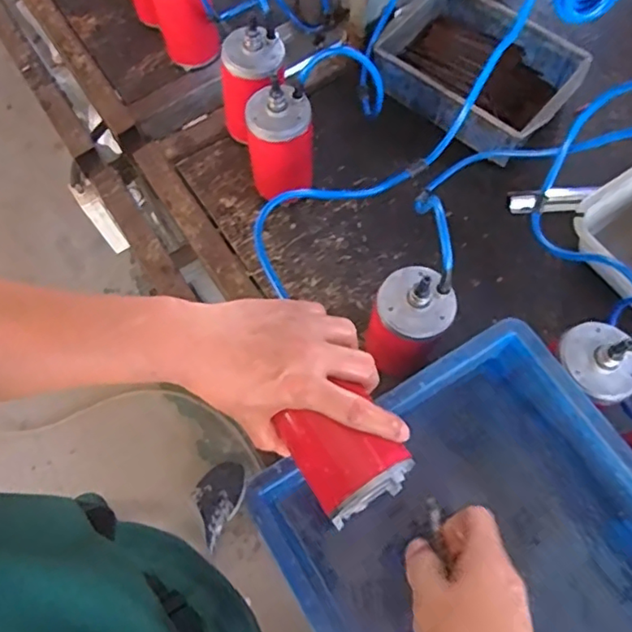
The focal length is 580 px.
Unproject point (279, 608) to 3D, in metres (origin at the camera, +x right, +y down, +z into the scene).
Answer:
(-0.080, 0.626, 1.263)

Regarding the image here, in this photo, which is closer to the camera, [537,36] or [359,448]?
[359,448]

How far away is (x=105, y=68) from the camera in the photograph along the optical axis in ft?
2.718

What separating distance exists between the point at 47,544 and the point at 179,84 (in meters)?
0.654

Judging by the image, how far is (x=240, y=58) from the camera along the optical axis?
65.6 centimetres

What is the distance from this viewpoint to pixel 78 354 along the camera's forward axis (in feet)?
1.214

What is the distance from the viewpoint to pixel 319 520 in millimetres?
593

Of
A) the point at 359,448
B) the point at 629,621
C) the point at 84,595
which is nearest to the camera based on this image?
the point at 84,595

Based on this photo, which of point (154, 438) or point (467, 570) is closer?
point (467, 570)

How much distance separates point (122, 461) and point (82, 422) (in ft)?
0.462

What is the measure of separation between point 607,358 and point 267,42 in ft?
1.634

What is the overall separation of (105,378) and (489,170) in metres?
0.574

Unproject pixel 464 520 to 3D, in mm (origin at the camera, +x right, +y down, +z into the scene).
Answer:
(112, 154, 447)

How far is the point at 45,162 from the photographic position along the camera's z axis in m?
1.695

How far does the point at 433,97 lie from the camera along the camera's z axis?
757 millimetres

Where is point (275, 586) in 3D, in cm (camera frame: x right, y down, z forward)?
(-9.1, 59.5, 130.0)

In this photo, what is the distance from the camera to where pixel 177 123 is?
32.47 inches

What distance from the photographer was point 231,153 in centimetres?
77.9

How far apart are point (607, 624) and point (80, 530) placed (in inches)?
18.32

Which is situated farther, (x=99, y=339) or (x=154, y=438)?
(x=154, y=438)

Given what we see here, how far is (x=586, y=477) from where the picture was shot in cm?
55.1

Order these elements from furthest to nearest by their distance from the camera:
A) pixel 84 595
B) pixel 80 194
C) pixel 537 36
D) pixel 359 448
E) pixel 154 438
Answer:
1. pixel 154 438
2. pixel 80 194
3. pixel 537 36
4. pixel 359 448
5. pixel 84 595

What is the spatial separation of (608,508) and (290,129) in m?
0.488
